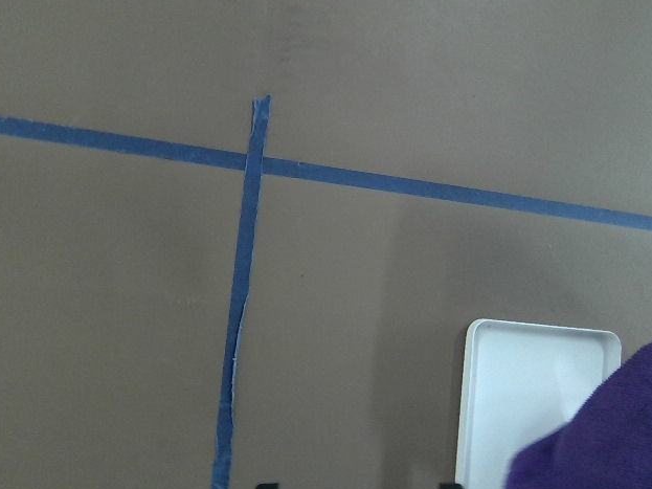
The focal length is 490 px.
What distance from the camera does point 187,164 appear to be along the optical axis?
273mm

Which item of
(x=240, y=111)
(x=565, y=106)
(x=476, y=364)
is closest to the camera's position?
(x=240, y=111)

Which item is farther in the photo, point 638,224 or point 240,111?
point 638,224

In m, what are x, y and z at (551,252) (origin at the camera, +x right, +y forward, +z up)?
(0.148, 0.320, -0.005)

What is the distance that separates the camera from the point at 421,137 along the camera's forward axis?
0.305 metres

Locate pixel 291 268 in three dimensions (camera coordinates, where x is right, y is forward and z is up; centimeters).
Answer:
(-2.0, 28.2, -1.4)

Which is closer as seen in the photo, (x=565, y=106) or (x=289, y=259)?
(x=289, y=259)

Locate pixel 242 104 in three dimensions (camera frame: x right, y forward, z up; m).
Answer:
(-0.048, 0.282, 0.081)

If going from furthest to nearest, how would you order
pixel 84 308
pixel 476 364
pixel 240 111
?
pixel 476 364 → pixel 240 111 → pixel 84 308

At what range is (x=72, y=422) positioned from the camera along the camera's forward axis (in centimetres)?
25.2

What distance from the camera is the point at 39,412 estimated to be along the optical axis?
249mm

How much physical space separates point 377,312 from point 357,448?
0.261ft

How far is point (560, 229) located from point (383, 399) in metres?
0.162

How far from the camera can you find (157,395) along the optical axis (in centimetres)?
26.2

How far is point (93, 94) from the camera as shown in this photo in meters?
0.265

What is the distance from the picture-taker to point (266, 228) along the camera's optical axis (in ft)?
0.919

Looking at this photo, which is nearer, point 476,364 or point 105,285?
point 105,285

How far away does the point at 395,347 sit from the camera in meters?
0.292

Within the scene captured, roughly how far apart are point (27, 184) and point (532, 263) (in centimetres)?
30.0

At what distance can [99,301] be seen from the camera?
0.259 meters

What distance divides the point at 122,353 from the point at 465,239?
0.211m

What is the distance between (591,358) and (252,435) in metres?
0.223

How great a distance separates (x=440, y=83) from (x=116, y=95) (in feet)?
0.635
